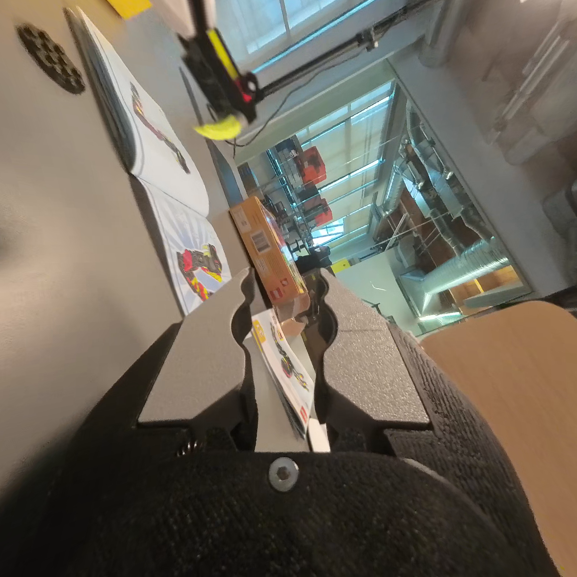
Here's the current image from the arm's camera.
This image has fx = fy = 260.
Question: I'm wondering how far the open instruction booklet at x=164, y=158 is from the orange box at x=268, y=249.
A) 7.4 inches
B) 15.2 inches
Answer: A) 7.4 inches

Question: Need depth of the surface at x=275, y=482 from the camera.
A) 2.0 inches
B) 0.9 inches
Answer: A) 2.0 inches

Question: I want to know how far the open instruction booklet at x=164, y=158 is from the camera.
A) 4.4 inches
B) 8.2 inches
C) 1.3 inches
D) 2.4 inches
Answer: B) 8.2 inches

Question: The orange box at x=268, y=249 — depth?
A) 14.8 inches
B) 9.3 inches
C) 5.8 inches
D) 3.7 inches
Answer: A) 14.8 inches

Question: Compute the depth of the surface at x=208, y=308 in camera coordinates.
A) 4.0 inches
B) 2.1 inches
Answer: A) 4.0 inches

